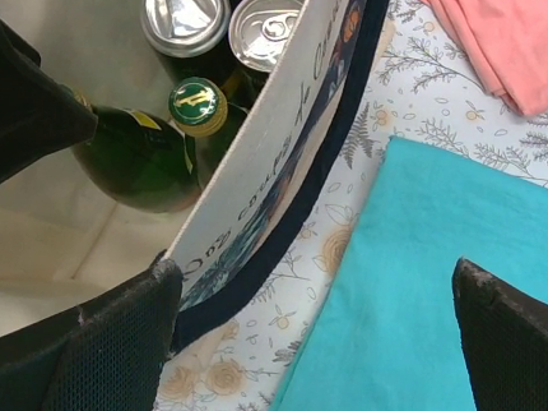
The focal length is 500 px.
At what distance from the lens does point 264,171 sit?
224mm

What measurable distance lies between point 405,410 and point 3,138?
1.039 ft

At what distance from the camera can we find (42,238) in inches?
14.65

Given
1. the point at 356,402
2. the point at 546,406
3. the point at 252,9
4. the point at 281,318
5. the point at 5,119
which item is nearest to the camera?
the point at 546,406

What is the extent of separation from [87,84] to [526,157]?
35.1cm

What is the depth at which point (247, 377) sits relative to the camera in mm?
409

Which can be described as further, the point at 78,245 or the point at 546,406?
the point at 78,245

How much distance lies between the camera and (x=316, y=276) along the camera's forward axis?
41.6 centimetres

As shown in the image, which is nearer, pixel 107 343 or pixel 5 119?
pixel 107 343

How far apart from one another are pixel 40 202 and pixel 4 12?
129 millimetres

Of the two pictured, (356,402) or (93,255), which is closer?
(356,402)

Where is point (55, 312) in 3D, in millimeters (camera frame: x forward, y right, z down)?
(275, -115, 56)

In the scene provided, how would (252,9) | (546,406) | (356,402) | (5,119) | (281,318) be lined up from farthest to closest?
1. (281,318)
2. (356,402)
3. (252,9)
4. (5,119)
5. (546,406)

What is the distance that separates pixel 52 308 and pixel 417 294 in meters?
0.25

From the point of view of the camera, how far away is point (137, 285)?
0.401ft

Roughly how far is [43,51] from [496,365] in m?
0.30

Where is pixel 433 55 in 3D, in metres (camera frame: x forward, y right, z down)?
(0.433, 0.142, -0.133)

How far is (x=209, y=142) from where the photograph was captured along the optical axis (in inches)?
10.74

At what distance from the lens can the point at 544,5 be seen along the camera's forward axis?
40.8cm

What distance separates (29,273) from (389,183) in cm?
27.4

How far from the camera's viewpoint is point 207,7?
302 millimetres

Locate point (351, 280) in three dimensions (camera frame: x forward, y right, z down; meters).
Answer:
(0.385, 0.060, 0.058)

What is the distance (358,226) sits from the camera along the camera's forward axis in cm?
38.8
